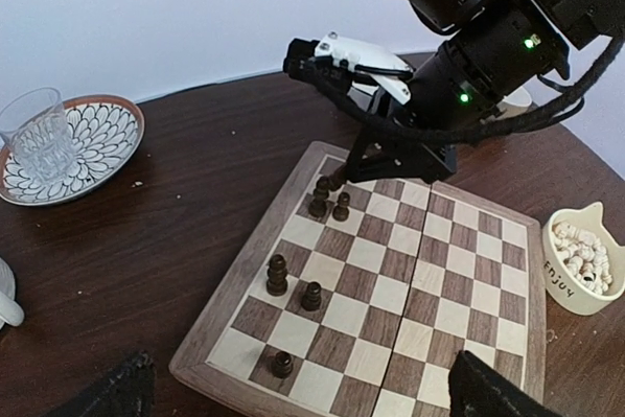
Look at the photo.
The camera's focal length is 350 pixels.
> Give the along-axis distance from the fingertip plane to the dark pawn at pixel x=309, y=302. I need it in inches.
5.3 in
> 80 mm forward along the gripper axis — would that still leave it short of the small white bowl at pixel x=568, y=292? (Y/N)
Y
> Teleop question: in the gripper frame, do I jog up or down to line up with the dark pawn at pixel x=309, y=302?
down
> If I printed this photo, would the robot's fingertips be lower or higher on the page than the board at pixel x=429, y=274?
lower
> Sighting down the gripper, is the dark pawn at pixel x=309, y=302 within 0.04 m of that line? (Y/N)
N
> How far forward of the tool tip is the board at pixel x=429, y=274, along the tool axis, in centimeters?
17.2 cm
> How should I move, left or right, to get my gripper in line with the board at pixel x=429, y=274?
right
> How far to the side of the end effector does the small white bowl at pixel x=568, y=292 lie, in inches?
10.8 in right
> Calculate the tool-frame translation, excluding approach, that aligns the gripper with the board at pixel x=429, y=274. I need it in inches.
4.3 in right and 3.8 in down
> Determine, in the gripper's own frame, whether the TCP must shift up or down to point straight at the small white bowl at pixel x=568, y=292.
down
